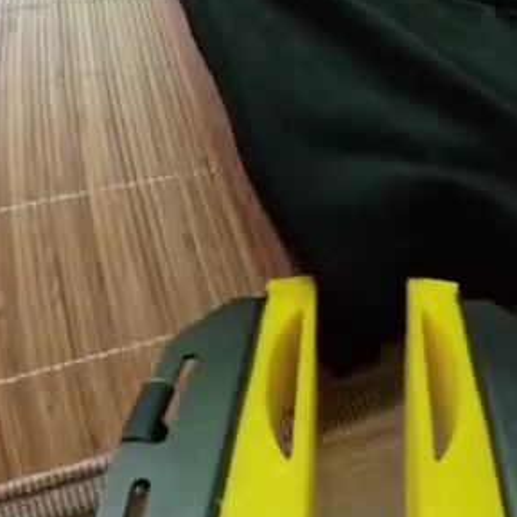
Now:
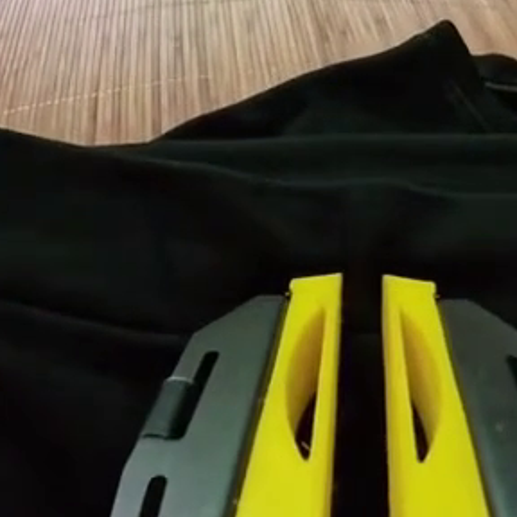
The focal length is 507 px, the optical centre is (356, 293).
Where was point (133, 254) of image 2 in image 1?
out of view
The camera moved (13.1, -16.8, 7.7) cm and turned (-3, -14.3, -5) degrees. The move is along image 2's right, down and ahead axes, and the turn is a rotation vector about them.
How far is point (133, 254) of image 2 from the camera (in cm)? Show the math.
Same point in image 1: out of view, so can't triangulate
Estimated depth ≈ 16.9 cm
